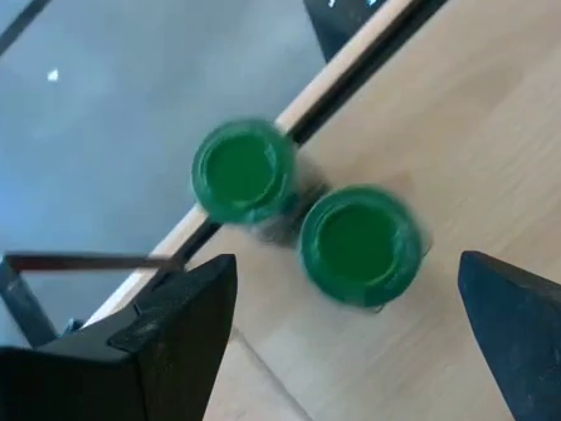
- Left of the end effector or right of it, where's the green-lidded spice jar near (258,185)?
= left
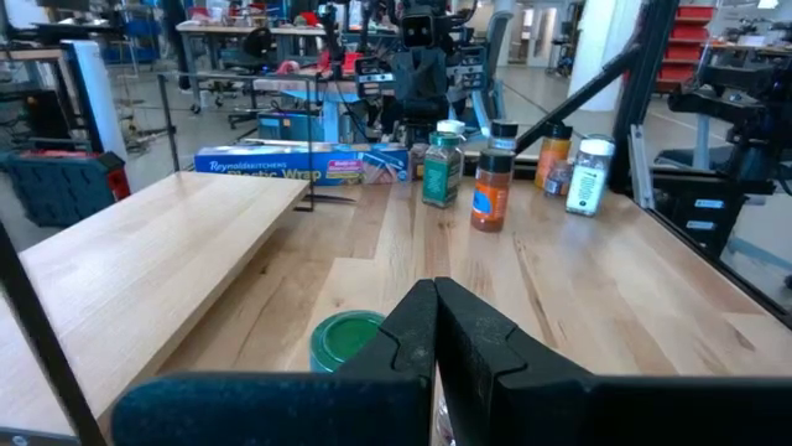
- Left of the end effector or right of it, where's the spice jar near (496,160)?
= right
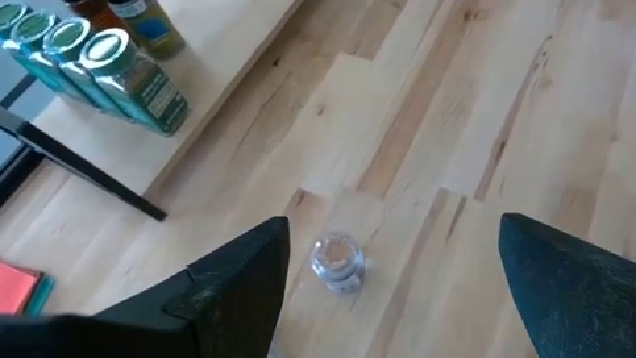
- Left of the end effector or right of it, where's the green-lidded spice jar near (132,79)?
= left
